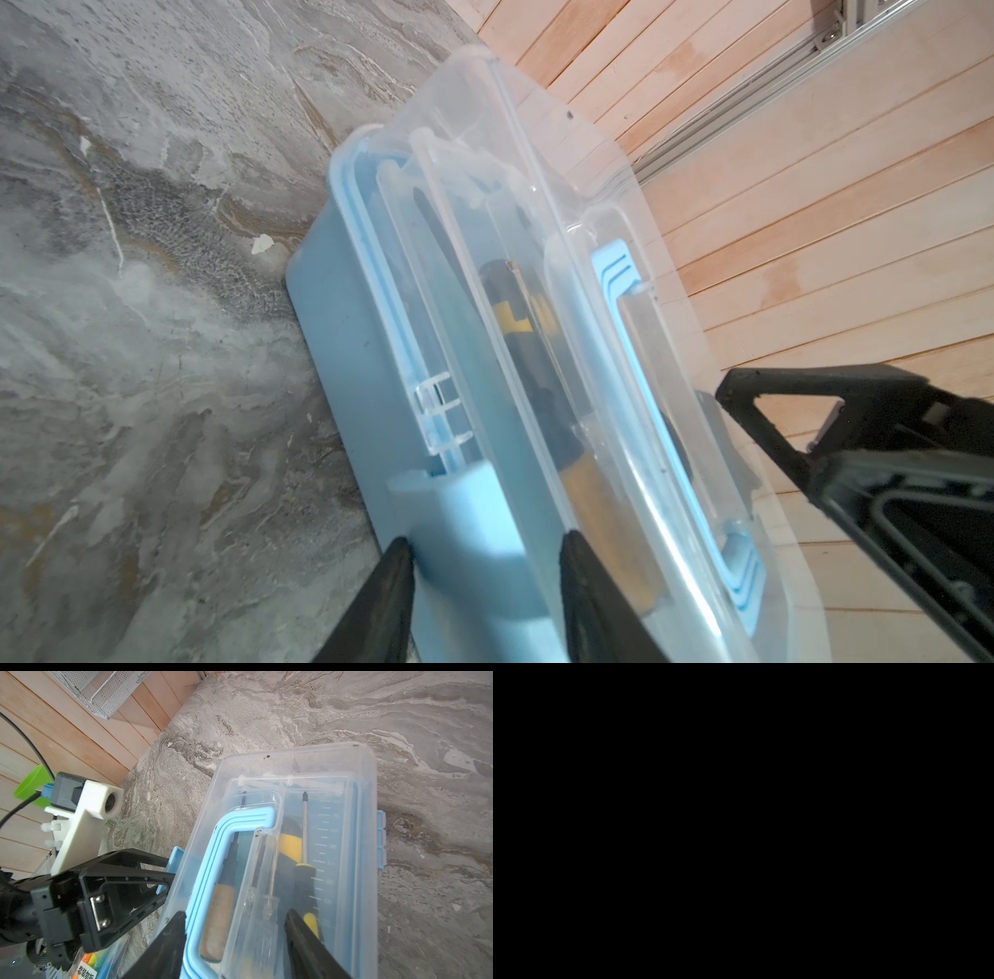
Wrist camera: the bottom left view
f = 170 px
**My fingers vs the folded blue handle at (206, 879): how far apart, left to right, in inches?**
0.8 left

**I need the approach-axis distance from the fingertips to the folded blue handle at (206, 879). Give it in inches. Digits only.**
1.6

